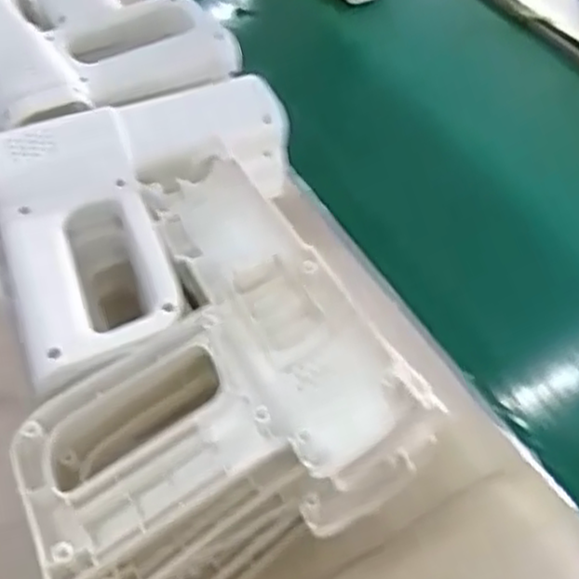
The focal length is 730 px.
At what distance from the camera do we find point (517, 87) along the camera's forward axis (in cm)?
85.1

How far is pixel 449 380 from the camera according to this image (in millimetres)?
539

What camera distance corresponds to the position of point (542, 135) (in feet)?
2.809

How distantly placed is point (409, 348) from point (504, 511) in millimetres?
121

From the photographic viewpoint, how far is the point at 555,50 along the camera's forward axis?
0.838 m

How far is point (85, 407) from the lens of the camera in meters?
0.367

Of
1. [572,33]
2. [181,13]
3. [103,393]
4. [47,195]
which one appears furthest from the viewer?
[572,33]

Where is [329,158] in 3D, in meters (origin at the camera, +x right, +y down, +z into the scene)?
(0.048, -0.160, 0.884)

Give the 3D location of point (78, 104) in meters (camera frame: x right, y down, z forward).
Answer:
(-0.139, -0.121, 0.468)

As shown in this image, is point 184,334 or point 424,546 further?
point 424,546

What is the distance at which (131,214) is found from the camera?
1.461ft

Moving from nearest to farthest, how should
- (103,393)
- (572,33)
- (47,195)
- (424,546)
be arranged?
(103,393) → (47,195) → (424,546) → (572,33)

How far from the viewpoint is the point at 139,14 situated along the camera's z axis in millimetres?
542

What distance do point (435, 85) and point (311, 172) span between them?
0.182 m

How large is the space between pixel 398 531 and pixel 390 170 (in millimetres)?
516

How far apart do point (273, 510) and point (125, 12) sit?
377mm

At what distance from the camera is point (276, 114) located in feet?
1.564

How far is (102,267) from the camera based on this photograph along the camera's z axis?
0.479 meters

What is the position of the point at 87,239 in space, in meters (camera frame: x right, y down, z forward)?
(-0.126, -0.031, 0.452)

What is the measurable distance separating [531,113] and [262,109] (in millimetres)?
493

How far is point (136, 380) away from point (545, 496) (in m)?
0.282

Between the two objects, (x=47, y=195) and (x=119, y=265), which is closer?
(x=47, y=195)

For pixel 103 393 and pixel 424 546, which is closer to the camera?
pixel 103 393
